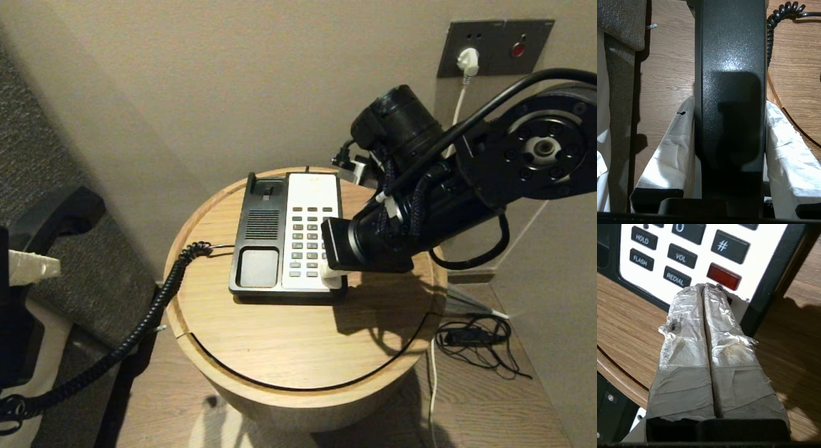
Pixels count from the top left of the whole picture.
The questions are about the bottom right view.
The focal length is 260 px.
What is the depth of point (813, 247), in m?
0.121
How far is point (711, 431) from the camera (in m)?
0.062
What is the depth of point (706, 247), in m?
0.109
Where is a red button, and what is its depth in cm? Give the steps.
Location: (724, 276)
Edge pixels: (708, 269), (738, 284)
Size in pixels = √((738 − 708)² + (284 − 269)²) = 34 px
Real size ≈ 1.4 cm
Depth = focal length × real size / size in pixels = 260 × 1.4 / 34 = 10.7 cm
